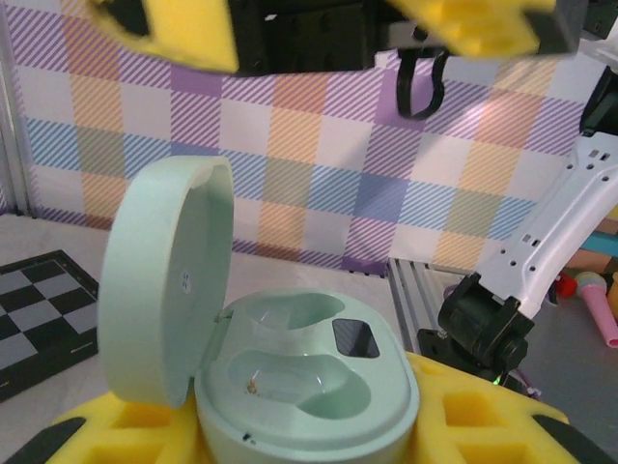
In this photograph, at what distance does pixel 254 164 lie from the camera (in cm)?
69.5

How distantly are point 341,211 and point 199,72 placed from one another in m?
0.35

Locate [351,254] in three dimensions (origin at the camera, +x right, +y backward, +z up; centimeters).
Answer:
(9.7, -76.1, -4.3)

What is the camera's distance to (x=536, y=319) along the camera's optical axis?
646 millimetres

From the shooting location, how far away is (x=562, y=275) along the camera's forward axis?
2.365 ft

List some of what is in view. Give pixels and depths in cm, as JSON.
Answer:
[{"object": "charging case", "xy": [307, 388], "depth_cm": 6.6}]

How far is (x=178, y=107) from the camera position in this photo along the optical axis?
0.66m

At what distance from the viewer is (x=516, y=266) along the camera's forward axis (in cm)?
38.8

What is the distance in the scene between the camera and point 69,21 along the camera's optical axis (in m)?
0.61

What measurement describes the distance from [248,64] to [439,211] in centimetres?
61.5

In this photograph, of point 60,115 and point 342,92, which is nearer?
point 342,92

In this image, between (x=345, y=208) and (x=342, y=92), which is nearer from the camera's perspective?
(x=342, y=92)

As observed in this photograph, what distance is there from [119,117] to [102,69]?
0.08 metres

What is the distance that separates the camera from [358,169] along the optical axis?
27.08 inches

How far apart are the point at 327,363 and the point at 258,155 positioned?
2.121 feet

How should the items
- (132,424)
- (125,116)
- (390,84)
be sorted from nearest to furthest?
(132,424) → (390,84) → (125,116)

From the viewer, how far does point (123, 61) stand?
63.0cm

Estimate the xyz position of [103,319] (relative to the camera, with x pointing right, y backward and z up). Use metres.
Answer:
(-0.026, -0.049, -0.011)
